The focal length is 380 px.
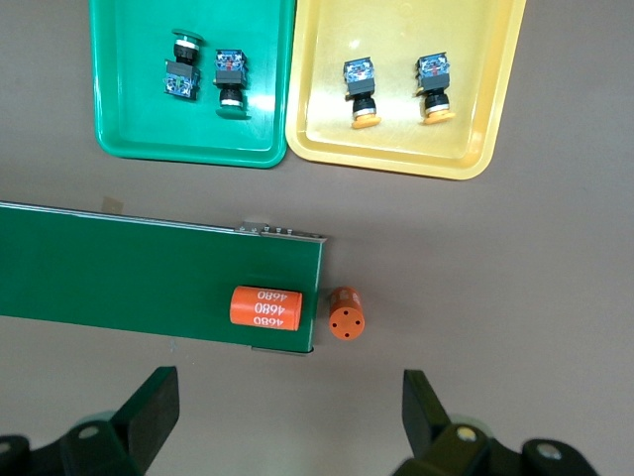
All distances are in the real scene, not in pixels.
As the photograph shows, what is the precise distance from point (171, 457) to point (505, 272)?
2.000ft

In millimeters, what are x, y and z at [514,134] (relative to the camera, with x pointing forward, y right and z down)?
(503, 258, -139)

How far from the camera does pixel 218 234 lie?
47.6 cm

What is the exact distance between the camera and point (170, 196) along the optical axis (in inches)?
21.24

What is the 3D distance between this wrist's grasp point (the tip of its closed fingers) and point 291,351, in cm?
36.1

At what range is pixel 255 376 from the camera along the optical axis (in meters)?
0.59

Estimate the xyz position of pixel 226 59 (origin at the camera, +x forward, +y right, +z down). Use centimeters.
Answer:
(46.8, -11.4, -22.2)

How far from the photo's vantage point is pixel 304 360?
23.07 inches

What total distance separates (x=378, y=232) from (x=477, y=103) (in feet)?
0.69

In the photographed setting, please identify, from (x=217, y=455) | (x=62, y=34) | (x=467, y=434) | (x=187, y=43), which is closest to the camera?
(x=467, y=434)

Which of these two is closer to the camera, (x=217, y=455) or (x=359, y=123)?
(x=359, y=123)

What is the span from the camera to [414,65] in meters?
0.49

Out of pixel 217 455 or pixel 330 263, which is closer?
pixel 330 263

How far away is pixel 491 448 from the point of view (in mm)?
100

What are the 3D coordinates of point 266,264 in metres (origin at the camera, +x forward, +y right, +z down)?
(0.483, -0.066, 0.031)

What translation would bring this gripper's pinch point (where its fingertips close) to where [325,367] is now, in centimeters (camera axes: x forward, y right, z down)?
(42.3, 2.0, 13.6)

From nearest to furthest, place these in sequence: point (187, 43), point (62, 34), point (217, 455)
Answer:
point (187, 43), point (62, 34), point (217, 455)

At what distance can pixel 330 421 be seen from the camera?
60.8 centimetres

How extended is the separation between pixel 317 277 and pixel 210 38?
0.34 metres

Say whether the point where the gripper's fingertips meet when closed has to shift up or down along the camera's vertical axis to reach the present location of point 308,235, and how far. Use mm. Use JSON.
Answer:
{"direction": "up", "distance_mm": 66}

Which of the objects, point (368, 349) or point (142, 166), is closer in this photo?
point (142, 166)

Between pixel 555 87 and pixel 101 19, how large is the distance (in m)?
0.58

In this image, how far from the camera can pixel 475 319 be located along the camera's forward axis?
0.56 metres

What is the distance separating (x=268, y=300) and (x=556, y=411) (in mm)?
483

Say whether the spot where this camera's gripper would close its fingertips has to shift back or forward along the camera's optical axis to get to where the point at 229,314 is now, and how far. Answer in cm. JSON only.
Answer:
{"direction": "forward", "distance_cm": 33.5}

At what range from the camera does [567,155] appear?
50.5 centimetres

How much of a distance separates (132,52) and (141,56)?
0.01 meters
